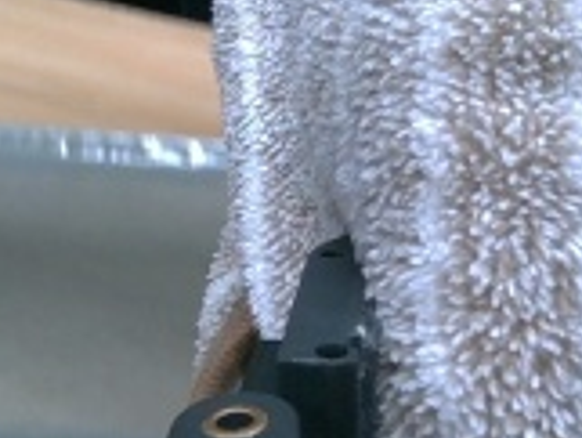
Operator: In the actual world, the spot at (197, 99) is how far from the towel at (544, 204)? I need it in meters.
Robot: Approximately 0.501 m.
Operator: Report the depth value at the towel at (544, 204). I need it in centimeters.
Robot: Approximately 7.7 cm.
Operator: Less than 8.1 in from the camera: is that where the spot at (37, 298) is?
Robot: No.
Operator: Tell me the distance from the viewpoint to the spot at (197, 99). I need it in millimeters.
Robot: Approximately 564 mm.
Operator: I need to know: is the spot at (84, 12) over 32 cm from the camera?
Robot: Yes.
